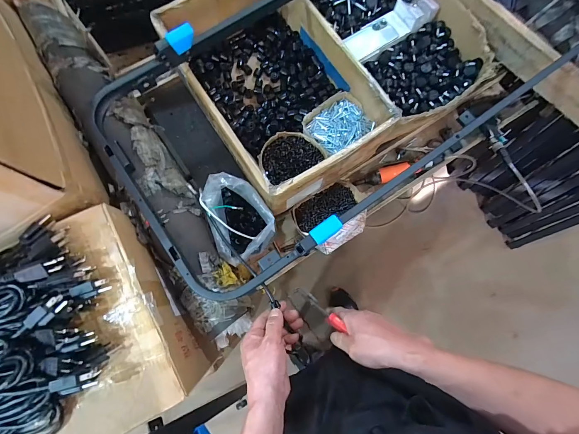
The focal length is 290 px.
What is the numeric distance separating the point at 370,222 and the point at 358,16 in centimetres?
87.2

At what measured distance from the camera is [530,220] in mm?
1429

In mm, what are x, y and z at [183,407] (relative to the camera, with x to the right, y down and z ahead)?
(-483, 868, 1332)

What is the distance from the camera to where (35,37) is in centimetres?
63.0

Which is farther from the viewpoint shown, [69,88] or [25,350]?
[69,88]

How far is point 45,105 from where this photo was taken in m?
0.514

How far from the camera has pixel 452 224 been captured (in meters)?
1.564

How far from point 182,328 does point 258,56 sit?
2.405ft

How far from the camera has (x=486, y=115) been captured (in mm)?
582

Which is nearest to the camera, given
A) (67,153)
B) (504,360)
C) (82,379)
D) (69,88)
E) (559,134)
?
(82,379)

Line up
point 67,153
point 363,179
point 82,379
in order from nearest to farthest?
point 82,379 < point 67,153 < point 363,179

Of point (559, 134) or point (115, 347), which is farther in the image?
point (559, 134)

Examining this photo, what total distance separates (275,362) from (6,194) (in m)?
0.440

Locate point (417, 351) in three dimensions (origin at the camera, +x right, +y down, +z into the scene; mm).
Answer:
(177, 186, 404)

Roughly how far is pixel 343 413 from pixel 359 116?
64.2cm

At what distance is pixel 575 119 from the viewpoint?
774 mm

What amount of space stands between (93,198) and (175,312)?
0.849 feet

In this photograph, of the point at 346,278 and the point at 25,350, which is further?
the point at 346,278

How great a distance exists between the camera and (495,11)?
0.720 meters

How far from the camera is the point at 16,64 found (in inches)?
19.59

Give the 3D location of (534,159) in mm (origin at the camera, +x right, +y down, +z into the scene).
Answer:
(1093, -256, 1306)

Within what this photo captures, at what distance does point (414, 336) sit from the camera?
0.430m

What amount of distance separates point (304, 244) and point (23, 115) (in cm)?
47.6
